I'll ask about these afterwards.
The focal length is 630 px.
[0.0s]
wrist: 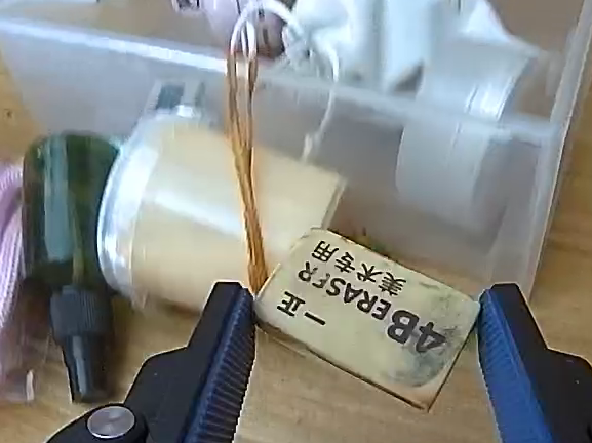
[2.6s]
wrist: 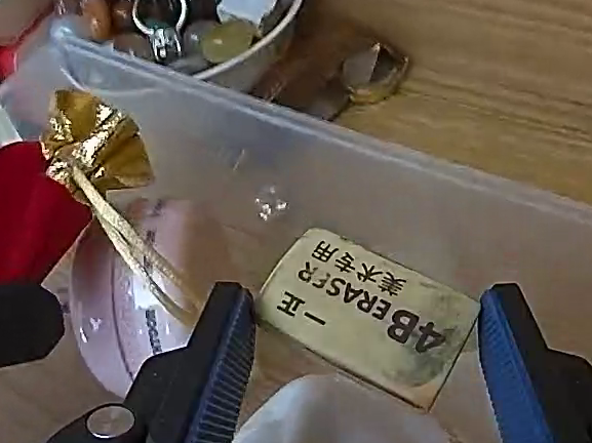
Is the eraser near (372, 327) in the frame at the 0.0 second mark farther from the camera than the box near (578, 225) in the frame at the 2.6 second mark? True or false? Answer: False
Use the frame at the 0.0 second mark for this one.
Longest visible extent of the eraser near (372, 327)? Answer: About 1.5 in
